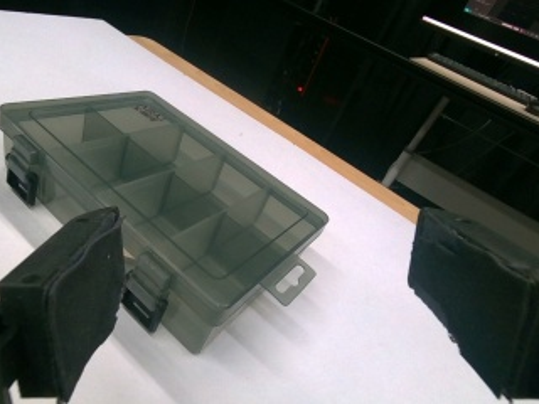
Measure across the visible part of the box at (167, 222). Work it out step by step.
Real span ≈ 21.5 cm
Opposite edges: (1, 106), (281, 302)
Span in pixels = √((281 − 1)² + (302 − 106)²) = 342 px
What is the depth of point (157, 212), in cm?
26.7
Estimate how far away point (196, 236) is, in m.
0.222
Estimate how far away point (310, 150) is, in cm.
53.3
